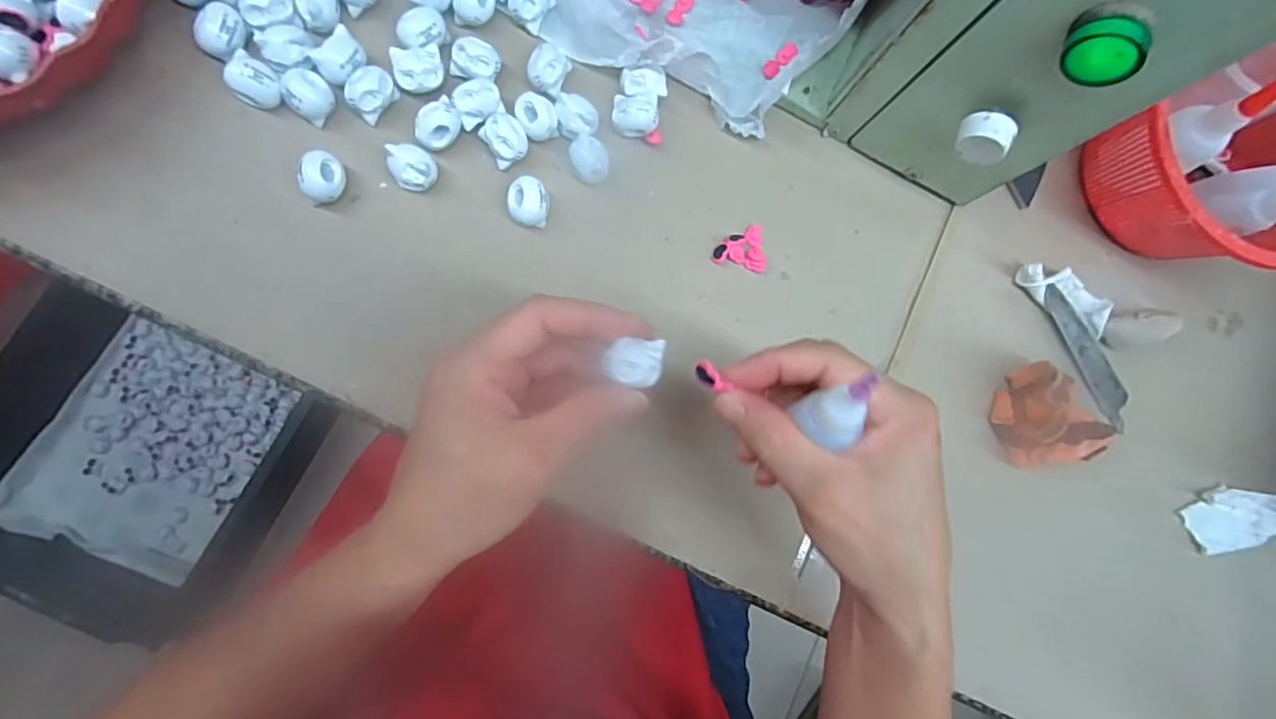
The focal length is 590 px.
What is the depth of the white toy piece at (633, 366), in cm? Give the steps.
Edges: (601, 362), (663, 362)
True size ≈ 2.6 cm
Size in pixels = 663 - 601 = 62 px
Distance from the camera = focal length * true size / size in pixels = 590 * 2.6 / 62 = 24.7 cm
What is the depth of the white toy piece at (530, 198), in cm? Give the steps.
Edges: (527, 175), (527, 227)
True size ≈ 2.9 cm
Size in pixels = 227 - 175 = 52 px
Distance from the camera = focal length * true size / size in pixels = 590 * 2.9 / 52 = 32.9 cm
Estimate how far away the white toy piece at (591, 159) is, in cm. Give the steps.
Edges: (589, 134), (589, 184)
True size ≈ 2.8 cm
Size in pixels = 184 - 134 = 50 px
Distance from the camera = focal length * true size / size in pixels = 590 * 2.8 / 50 = 33.0 cm
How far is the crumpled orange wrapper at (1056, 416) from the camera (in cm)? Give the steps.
Edges: (1014, 369), (1090, 459)
True size ≈ 7.2 cm
Size in pixels = sqrt((1090 - 1014)^2 + (459 - 369)^2) = 118 px
Distance from the camera = focal length * true size / size in pixels = 590 * 7.2 / 118 = 36.0 cm
